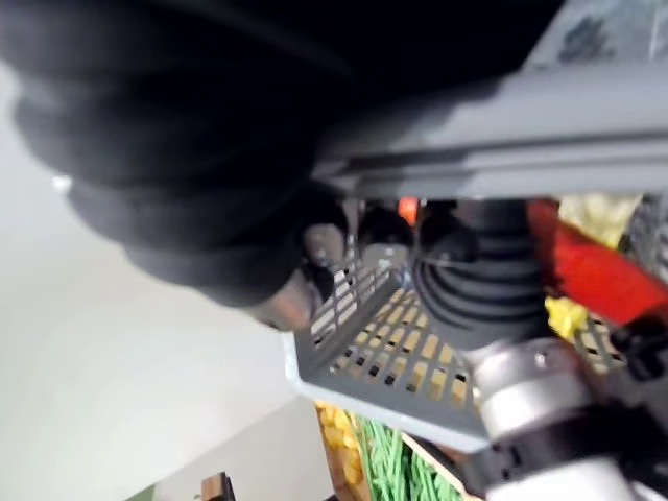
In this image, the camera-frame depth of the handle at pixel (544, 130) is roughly 59 millimeters.
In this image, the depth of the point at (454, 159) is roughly 66 millimeters.
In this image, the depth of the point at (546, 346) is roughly 141 millimeters.
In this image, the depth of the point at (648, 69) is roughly 53 millimeters.
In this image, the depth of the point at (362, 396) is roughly 269 millimeters.
